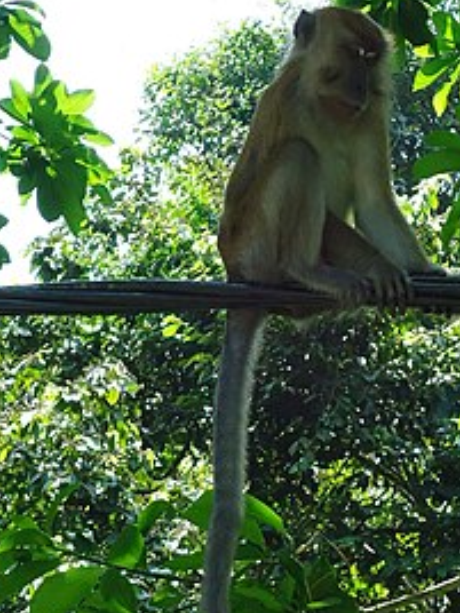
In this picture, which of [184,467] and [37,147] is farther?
[184,467]

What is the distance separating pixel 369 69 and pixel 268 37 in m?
14.8

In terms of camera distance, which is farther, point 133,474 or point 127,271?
point 127,271

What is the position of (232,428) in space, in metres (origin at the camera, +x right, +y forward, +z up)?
(0.01, 3.70, -0.28)

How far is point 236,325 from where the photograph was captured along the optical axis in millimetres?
3879

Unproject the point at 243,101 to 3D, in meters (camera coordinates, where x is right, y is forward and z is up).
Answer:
(0.16, 18.43, 2.28)

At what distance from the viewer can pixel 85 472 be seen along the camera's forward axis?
32.5ft

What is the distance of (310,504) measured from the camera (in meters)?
12.8

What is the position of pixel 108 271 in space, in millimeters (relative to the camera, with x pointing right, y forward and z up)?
(-1053, 14358, 306)

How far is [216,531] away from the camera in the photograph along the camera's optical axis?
130 inches

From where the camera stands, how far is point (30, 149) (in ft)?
14.3

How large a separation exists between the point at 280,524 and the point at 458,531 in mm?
9196

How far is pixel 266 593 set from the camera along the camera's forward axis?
3195 millimetres

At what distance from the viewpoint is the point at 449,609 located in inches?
466

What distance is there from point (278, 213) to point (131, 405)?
7778 millimetres

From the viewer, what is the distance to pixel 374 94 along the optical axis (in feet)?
14.6

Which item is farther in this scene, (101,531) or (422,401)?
(422,401)

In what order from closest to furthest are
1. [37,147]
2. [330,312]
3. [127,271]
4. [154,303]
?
1. [154,303]
2. [330,312]
3. [37,147]
4. [127,271]

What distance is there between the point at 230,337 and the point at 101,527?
6298 millimetres

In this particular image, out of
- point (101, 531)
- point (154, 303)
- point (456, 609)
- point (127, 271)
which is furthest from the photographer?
point (127, 271)

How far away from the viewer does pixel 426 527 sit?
12.3 meters

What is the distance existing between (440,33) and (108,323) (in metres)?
9.57

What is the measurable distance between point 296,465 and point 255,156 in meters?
8.39
